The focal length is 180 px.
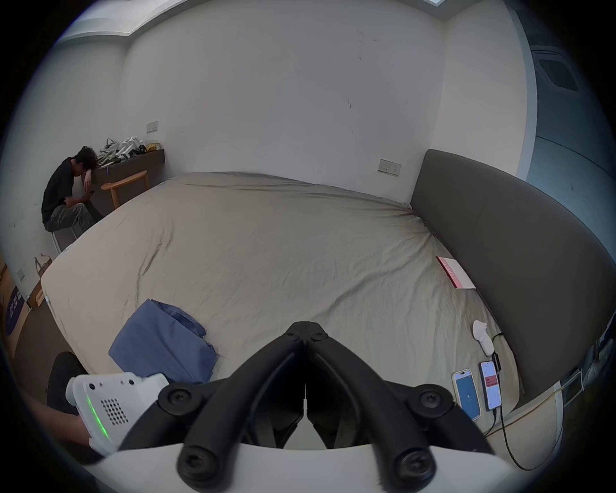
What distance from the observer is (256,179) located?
48.54 inches

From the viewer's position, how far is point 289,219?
2.654 ft

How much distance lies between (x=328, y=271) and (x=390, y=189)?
1.094 m

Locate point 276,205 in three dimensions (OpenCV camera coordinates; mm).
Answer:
(-166, -213, 915)

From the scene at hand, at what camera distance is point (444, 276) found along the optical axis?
62.3cm

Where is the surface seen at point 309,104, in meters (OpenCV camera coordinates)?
(0.011, -0.995, 1.025)

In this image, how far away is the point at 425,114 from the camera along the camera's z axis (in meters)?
0.934

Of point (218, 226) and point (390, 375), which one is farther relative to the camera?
point (218, 226)

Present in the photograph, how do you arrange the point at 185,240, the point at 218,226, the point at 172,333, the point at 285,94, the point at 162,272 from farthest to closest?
1. the point at 285,94
2. the point at 218,226
3. the point at 185,240
4. the point at 162,272
5. the point at 172,333

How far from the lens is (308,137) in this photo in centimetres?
116.2

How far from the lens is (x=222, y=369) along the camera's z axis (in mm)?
278

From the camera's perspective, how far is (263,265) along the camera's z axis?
0.545 meters

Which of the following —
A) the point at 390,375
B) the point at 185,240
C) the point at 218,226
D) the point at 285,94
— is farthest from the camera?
the point at 285,94

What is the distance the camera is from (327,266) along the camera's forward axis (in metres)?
0.580

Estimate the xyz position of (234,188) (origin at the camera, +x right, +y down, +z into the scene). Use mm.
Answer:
(-464, -368, 1054)

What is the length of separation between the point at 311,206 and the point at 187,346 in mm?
846

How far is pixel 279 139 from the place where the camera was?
1.183 meters

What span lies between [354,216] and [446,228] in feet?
1.811

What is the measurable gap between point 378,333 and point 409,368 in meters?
0.120

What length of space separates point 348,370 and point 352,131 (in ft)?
4.573

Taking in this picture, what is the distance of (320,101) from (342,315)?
4.313 ft

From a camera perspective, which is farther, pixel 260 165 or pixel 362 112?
pixel 260 165
